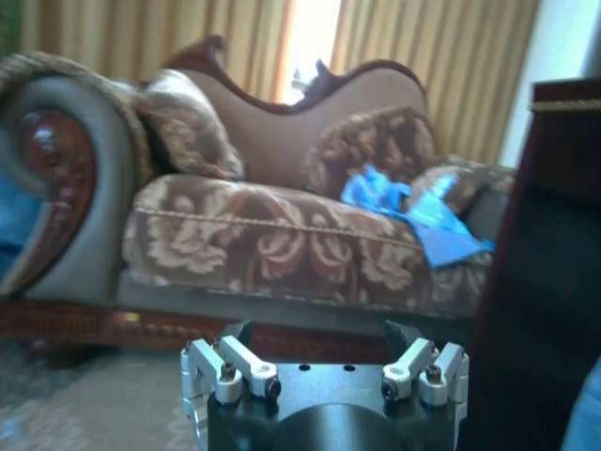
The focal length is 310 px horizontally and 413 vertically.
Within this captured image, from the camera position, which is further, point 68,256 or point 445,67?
point 445,67

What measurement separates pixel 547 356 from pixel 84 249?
1.07 metres

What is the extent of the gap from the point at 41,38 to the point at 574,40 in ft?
12.35

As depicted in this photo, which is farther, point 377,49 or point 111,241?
point 377,49

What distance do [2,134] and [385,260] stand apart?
3.278 ft

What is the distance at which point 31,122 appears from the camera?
69.0cm

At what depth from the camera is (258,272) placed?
0.84 meters

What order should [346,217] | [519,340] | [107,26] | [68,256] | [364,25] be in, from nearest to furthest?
[519,340], [68,256], [346,217], [107,26], [364,25]

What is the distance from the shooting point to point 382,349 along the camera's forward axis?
3.598ft

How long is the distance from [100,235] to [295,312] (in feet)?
1.84

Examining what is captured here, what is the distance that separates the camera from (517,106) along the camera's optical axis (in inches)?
110.96

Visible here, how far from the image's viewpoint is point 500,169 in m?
1.44

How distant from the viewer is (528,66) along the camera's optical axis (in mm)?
2744

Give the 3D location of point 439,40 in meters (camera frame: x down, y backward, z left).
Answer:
(-1.224, -2.647, -1.170)

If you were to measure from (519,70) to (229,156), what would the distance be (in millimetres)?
3081

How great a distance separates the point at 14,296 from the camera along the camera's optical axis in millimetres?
753

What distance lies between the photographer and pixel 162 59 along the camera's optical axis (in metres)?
2.09

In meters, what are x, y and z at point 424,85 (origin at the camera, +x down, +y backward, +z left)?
(-0.951, -2.693, -1.064)

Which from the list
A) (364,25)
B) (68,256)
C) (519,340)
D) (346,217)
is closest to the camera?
(519,340)

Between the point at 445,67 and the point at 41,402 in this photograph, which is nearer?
the point at 41,402

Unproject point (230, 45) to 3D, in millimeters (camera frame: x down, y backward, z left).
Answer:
(-969, -2152, 524)

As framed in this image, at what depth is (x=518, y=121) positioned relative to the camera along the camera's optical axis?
2.77m

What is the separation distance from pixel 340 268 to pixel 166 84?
0.73 meters
